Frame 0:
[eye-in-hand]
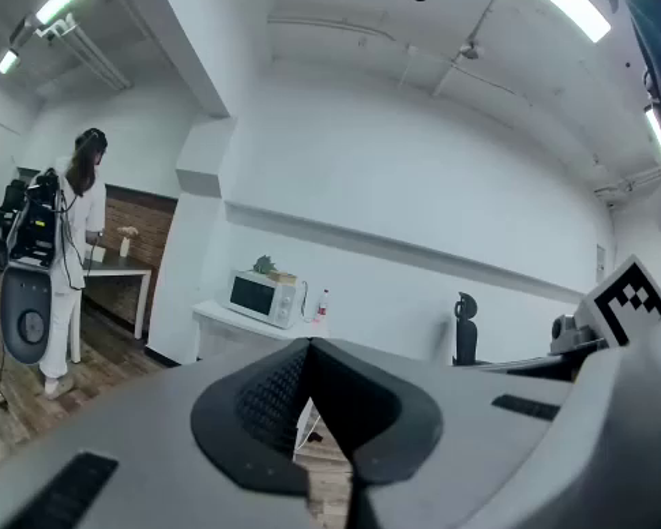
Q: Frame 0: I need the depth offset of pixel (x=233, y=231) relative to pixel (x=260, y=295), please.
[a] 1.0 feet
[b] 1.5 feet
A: [b]
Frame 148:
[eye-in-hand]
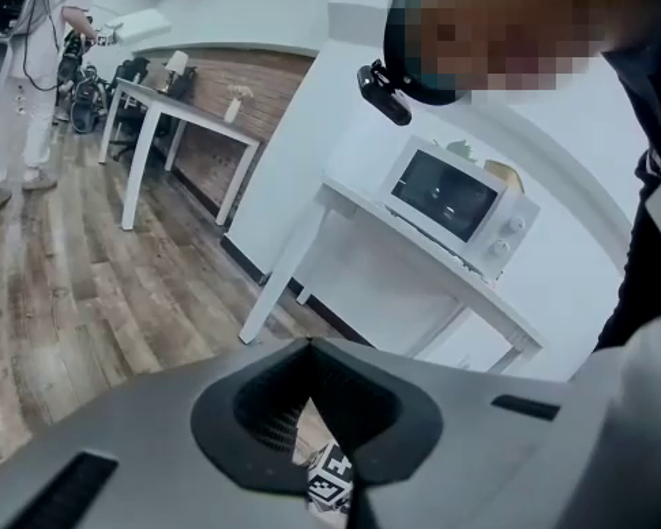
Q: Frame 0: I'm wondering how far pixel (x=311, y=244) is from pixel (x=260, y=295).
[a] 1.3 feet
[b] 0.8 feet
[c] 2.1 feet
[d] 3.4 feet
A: [c]
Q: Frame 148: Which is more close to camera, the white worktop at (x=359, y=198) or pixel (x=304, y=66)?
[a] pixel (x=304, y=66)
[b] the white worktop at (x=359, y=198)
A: [b]
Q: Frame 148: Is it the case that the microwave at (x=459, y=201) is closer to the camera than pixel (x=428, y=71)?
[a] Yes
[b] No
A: [b]
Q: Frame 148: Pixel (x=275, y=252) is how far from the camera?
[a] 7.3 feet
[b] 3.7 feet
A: [b]
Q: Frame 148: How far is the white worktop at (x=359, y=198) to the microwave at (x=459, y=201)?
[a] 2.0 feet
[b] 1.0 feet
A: [b]
